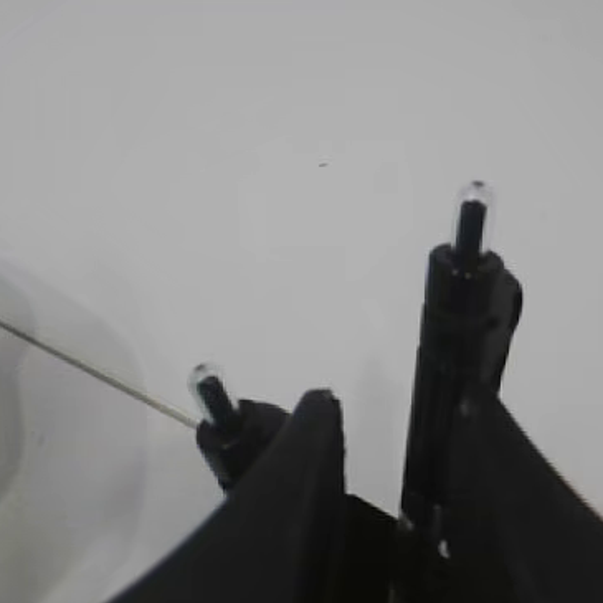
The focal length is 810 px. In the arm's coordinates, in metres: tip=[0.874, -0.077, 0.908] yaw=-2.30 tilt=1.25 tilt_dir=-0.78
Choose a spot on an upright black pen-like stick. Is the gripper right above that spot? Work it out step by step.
Upright black pen-like stick: at (461, 308)
Spot straight below the gripper: (365, 522)
Offset right in the picture ≈ 0.008 m
Offset up in the picture ≈ 0.007 m
Picture right, in the arm's axes = (cos(yaw), sin(yaw)) = (cos(-2.30), sin(-2.30)) = (-0.666, -0.746)
Picture up, in the arm's axes = (-sin(yaw), cos(yaw)) = (0.746, -0.666)
Move = offset right × picture right + offset up × picture up = 0.008 × (-0.666, -0.746) + 0.007 × (0.746, -0.666) = (0.000, -0.011) m
Goal = tip + move = (0.874, -0.077) + (0.000, -0.011) = (0.874, -0.088) m
Length of the move = √(0.000² + (-0.011)²) = 0.011 m
Lined up (within 0.02 m)? 0.011 < 0.02, so yes
